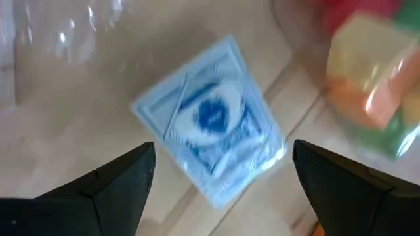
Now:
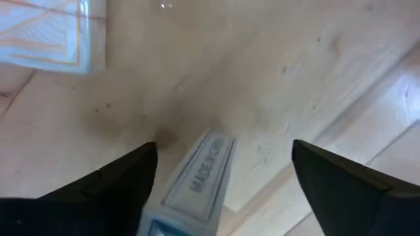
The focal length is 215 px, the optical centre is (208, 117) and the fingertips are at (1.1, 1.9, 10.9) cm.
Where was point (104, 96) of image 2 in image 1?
[16, 131]
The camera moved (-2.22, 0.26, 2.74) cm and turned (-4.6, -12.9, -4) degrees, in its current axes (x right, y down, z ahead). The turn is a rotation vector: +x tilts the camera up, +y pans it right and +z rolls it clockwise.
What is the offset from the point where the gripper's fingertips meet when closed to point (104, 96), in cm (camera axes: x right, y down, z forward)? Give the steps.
Same point in image 1: (16, 131)
Lens distortion: small, but there's too little parallax to triangulate reliably
Depth ≈ 11.0 cm
Right of the camera = (x - centre x) * depth / focal length = (104 - 208) * 11.0 / 215 = -5.3 cm
Down from the camera = (y - centre y) * depth / focal length = (96 - 117) * 11.0 / 215 = -1.1 cm
From the fingertips = (right, down, depth) - fingertips = (-5.3, -1.1, 11.0) - (1.1, 1.9, 10.9) = (-6.4, -3.0, 0.1) cm
Is that point where the fingertips would close? no
